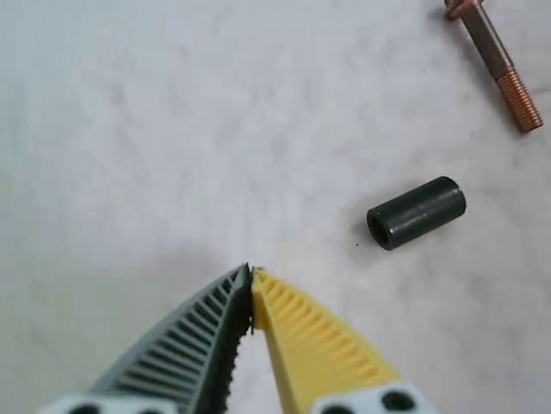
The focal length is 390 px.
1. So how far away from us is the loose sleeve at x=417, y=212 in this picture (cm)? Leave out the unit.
15.2
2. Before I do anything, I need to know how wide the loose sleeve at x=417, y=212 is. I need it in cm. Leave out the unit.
1.8
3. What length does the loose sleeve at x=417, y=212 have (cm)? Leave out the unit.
3.9
